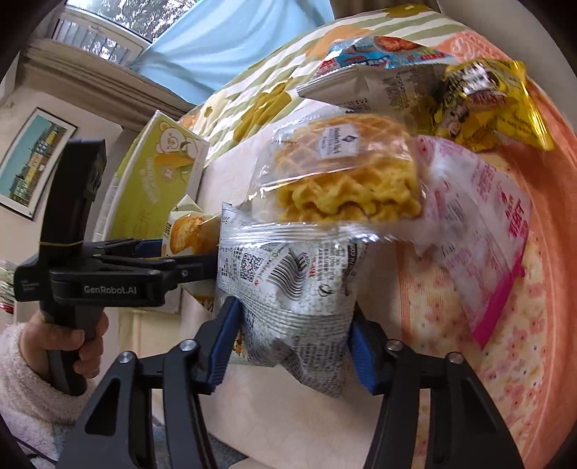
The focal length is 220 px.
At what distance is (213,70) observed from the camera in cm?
110.7

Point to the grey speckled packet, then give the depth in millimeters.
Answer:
(292, 289), 95 millimeters

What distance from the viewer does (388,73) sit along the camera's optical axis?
0.104 meters

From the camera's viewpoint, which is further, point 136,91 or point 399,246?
point 136,91

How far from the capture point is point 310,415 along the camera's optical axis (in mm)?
137

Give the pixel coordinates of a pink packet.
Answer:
(480, 224)

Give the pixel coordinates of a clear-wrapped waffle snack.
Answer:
(343, 180)

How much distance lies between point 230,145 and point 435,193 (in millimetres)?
765

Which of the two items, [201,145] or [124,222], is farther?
[201,145]

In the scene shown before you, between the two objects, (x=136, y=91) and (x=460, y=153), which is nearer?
(x=460, y=153)

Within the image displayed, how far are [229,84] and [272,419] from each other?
49.99 inches

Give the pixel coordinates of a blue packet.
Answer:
(375, 54)

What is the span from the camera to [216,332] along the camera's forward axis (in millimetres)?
86

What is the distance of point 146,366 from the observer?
0.063 m

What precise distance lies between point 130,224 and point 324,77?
0.875 ft

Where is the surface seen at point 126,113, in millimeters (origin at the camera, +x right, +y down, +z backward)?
(-1216, -996, -1111)

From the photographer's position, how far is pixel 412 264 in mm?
134

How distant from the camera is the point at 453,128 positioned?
0.105 metres

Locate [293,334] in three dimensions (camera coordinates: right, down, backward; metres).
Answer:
(0.002, 0.038, -0.089)

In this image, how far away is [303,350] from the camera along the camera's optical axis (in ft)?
0.302

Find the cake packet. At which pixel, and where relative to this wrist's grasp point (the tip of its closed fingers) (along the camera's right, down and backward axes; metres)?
[193, 231], offset (-0.074, -0.048, -0.032)

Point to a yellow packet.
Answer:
(494,105)

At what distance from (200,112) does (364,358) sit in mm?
1308
